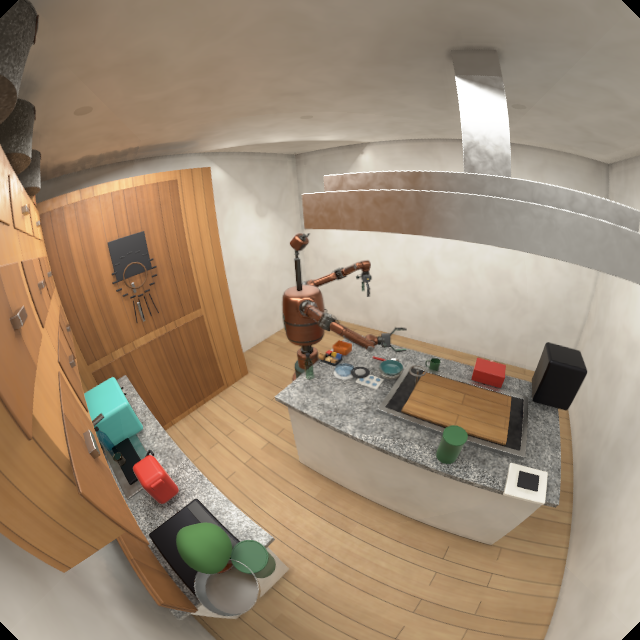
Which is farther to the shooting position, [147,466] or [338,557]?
[338,557]

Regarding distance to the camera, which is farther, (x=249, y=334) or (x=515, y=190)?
(x=249, y=334)

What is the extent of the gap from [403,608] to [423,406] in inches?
59.97

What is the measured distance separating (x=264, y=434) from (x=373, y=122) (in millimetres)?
3449

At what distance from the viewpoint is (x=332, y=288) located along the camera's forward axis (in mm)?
4657

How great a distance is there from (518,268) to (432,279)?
124.7 cm

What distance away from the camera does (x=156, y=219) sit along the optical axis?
206.9 centimetres

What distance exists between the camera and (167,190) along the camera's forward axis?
2065 millimetres

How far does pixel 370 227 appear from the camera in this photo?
100.6 cm

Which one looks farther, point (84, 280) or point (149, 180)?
point (149, 180)

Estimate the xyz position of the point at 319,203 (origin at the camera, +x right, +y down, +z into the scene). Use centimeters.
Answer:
(-0.2, -51.5, 109.6)

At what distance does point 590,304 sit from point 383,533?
355.9 cm

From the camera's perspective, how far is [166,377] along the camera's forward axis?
251.7cm

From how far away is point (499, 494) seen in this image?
1.043m

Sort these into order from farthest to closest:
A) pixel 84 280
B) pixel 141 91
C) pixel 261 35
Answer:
pixel 84 280 → pixel 141 91 → pixel 261 35

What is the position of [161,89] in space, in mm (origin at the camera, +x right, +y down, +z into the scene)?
(-872, -1267, 871)

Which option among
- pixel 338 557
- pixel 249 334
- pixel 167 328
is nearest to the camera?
pixel 338 557

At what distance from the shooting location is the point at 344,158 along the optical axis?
11.388 ft

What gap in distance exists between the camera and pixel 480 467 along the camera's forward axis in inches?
44.43

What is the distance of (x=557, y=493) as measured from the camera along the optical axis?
80.3cm

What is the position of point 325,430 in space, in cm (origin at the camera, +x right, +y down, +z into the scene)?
(3.9, 77.5, 174.9)

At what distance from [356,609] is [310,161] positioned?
5.367m

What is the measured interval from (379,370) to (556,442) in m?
1.439
